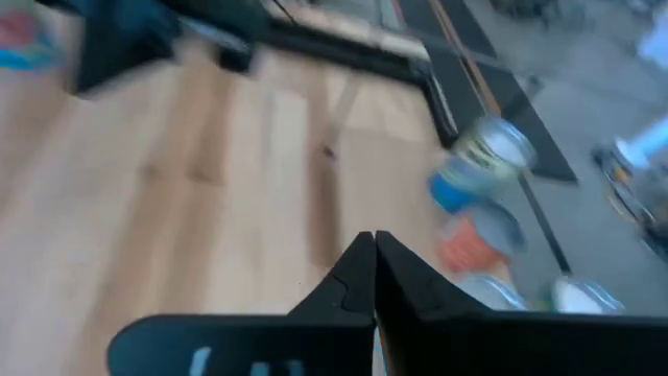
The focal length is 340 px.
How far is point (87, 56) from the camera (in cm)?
22.2
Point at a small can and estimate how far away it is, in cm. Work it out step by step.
Position in the image: (493, 155)
Edges: (431, 193), (520, 132)
Span in the image = √((520 - 431)² + (193 - 132)²) = 108 px
Real span ≈ 11.5 cm
Depth = focal length × real span / span in the image = 340 × 11.5 / 108 = 36.2 cm
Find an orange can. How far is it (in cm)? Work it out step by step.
Position in the image: (483, 236)
Edges: (439, 255), (518, 223)
Span in the image = √((518 - 439)² + (255 - 223)²) = 85 px
Real span ≈ 8.5 cm
Depth = focal length × real span / span in the image = 340 × 8.5 / 85 = 34.0 cm
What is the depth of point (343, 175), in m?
0.38
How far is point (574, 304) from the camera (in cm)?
24.7
